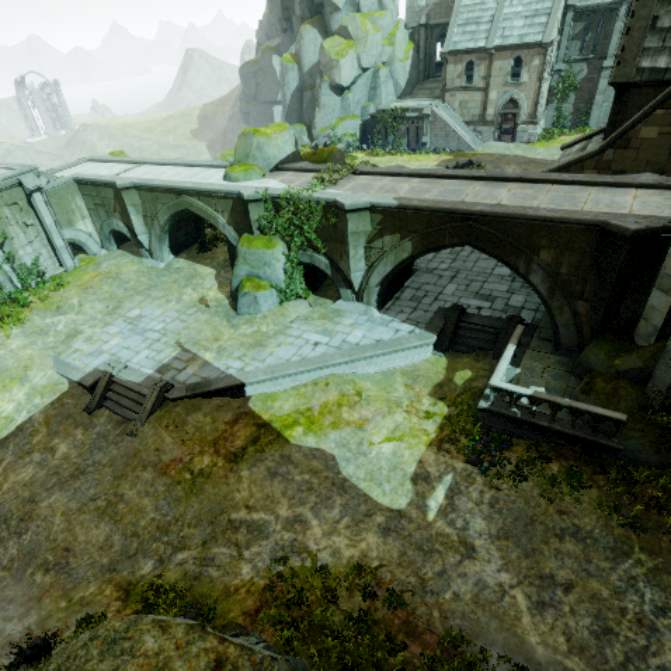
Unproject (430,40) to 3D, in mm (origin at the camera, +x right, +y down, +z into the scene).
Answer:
(8979, -29015, 48279)

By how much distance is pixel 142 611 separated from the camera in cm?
1064

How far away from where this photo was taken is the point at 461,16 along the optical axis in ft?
142

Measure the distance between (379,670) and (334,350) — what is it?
37.1 feet

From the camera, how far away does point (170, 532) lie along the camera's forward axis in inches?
536

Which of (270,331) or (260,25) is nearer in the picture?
(270,331)

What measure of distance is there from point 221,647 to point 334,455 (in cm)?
1102

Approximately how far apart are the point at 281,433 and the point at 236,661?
11.7 m

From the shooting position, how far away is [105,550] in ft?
43.5

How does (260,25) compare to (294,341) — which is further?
(260,25)

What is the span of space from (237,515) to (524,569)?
8.45 metres

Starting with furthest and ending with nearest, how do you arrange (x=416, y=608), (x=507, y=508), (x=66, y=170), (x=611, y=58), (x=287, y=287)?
(x=611, y=58), (x=66, y=170), (x=287, y=287), (x=507, y=508), (x=416, y=608)

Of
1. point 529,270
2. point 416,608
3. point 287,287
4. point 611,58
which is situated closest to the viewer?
point 416,608

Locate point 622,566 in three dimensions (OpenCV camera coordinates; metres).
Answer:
(7.29, 5.98, 11.91)

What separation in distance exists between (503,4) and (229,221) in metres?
34.6

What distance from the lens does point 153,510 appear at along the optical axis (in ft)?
46.4

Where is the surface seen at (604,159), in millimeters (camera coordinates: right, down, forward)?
(11126, -7279, 20859)

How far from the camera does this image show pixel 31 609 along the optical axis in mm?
11311

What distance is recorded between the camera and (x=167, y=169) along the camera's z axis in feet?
88.0

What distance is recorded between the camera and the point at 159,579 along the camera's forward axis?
10975 millimetres

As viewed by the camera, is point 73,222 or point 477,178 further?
point 73,222

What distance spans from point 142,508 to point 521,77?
45.0 m

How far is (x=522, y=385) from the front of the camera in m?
16.0
